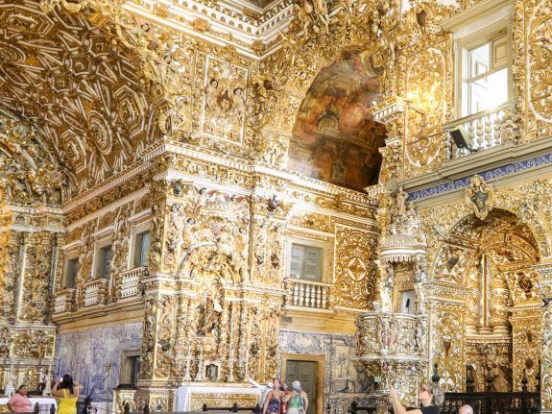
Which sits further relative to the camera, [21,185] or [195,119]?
[21,185]

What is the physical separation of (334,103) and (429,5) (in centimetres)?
611

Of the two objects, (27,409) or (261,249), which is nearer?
(27,409)

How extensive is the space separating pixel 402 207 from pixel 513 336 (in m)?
6.85

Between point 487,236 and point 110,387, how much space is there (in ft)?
35.4

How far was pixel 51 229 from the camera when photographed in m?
24.3

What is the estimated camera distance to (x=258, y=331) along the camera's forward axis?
18.0m

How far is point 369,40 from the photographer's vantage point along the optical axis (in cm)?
1636

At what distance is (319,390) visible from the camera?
19.1 metres

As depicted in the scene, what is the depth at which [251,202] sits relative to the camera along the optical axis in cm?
1904

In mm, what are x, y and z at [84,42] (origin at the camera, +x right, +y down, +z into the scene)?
(-4445, -3976, 19624)

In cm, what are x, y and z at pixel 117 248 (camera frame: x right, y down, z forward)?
(-407, 124, 2048)

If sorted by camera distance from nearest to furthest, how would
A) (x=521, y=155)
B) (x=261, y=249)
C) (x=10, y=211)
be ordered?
1. (x=521, y=155)
2. (x=261, y=249)
3. (x=10, y=211)

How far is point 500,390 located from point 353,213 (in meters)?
6.91

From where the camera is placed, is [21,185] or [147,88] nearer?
[147,88]

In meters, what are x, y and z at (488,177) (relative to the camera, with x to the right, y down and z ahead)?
(3.98, -0.59, 12.50)

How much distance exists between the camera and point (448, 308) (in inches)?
518

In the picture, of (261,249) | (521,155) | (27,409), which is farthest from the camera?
(261,249)

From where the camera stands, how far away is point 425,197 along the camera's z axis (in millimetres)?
13892

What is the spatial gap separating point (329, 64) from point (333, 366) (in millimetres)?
8252

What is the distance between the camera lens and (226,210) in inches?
736

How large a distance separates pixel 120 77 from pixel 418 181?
923cm

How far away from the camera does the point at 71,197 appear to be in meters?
24.2
